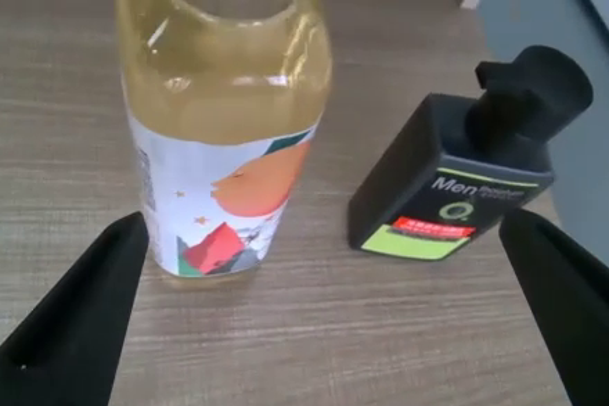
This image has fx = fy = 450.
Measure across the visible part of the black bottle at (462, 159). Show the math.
Physical span: about 14.6 cm
Edge pixels: (347, 240), (584, 74)
Span in the image = sqrt((584 - 347)^2 + (240 - 74)^2) = 289 px
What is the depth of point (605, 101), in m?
1.469
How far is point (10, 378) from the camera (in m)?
0.071
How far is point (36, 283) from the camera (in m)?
0.225
